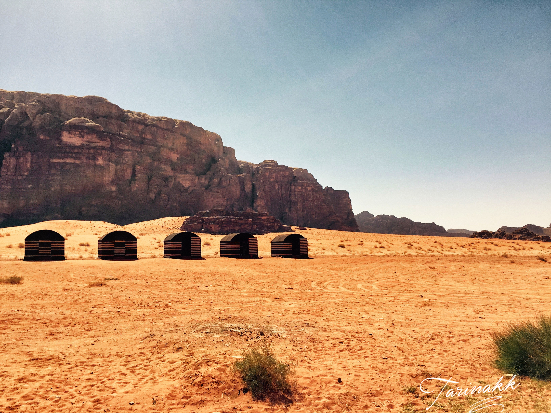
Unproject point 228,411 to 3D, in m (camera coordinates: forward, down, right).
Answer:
(4.34, 2.93, -0.67)

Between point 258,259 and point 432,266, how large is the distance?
15.2m

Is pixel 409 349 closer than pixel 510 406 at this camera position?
No

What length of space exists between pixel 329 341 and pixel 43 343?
6.55m

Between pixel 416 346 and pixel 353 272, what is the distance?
15.0 metres

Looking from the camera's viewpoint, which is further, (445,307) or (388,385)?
(445,307)

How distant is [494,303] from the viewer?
36.0 feet

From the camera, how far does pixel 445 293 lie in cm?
1341

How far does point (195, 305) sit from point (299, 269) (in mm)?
13219

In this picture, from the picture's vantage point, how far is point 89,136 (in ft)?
256

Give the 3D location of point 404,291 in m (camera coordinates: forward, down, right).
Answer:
(14.18, 3.96, 6.02)

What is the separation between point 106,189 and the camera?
78.7 meters

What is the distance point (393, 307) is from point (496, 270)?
50.0 feet

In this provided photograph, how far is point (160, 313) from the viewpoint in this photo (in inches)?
385

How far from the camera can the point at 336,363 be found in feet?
19.5

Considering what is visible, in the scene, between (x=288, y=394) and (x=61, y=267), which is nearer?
(x=288, y=394)

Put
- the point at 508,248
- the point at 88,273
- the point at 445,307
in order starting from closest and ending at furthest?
1. the point at 445,307
2. the point at 88,273
3. the point at 508,248

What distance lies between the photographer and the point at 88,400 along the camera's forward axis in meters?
4.56

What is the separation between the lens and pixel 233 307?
1093 cm

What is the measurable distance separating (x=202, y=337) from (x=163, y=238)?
41.6m

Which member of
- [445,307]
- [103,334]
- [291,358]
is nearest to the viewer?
[291,358]

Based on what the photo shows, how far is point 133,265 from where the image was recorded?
22.2 m

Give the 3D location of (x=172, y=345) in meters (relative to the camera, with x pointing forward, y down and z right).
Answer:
(6.78, 3.10, -2.30)
